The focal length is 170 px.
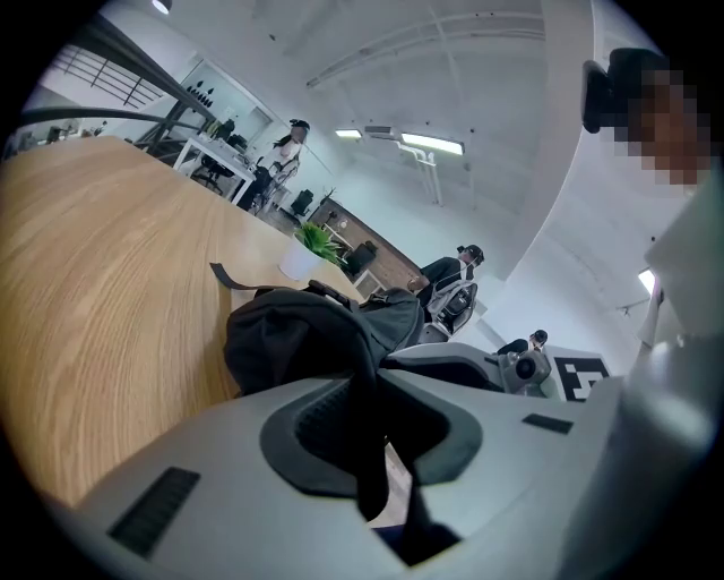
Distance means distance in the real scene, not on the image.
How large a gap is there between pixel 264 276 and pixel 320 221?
490.3cm

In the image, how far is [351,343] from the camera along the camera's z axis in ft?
0.34

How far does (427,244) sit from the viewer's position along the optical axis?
10.395 ft

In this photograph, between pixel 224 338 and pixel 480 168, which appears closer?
pixel 224 338

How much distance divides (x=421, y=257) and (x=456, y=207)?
1.29m

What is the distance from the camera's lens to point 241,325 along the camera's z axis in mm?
135

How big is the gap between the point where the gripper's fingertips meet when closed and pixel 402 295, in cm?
32.5

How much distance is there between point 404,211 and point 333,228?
1827 millimetres

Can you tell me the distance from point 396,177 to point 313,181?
8.506ft

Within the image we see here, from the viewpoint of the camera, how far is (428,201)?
336.6 cm

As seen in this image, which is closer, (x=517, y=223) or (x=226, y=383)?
(x=226, y=383)

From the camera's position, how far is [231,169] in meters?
1.21

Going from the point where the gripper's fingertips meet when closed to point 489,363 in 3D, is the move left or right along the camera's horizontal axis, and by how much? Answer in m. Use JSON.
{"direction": "right", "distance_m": 0.106}

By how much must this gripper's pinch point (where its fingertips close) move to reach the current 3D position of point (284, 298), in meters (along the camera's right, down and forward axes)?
(-0.069, -0.045, 0.017)

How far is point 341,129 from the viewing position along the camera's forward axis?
11.403ft

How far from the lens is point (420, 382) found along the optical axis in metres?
0.09

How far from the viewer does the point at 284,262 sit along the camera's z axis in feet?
1.39

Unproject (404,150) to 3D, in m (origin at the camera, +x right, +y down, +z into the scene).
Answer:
(0.795, -2.638, 2.724)

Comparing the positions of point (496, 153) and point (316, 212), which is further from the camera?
point (316, 212)

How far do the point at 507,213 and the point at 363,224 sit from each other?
9.991 ft

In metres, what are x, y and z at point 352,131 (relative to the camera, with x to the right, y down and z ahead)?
(-0.251, -3.662, 3.209)

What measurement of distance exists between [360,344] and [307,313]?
4.3 cm

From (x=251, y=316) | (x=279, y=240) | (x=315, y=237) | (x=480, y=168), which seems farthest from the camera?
(x=480, y=168)

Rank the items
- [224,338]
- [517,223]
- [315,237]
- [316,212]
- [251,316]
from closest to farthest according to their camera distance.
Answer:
[251,316] → [224,338] → [315,237] → [517,223] → [316,212]

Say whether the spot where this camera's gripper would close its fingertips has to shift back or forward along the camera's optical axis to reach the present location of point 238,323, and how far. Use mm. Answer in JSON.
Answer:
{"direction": "forward", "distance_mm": 27}

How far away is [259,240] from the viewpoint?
1.534 ft

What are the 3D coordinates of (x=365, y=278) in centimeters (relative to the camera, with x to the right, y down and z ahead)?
(5.4, -16.7, 312.8)
